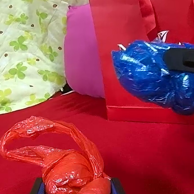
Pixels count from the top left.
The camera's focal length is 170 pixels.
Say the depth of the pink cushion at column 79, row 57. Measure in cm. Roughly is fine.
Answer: Roughly 60 cm.
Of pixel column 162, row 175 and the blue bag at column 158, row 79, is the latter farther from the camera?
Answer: no
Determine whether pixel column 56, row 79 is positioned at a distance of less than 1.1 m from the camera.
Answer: yes
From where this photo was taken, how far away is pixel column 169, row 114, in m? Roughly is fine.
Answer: Depth: 0.40 m.
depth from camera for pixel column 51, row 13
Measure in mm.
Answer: It's 742 mm away.
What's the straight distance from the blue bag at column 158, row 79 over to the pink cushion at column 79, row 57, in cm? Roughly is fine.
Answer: It comes to 49 cm.
